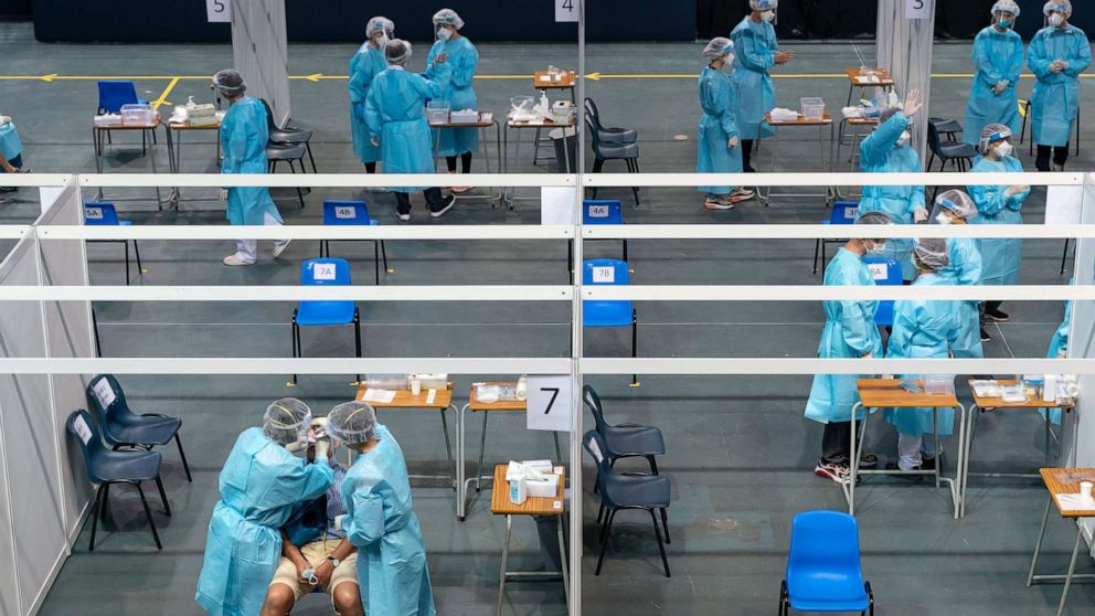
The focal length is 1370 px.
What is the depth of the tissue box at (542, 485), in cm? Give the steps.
Opposite edges: (525, 484), (558, 484)
True size ≈ 17.5 cm
Size in the image = 558 − 525 = 33 px
Depth = focal length × true size ÷ size in the image = 1370 × 17.5 ÷ 33 = 726.5 cm
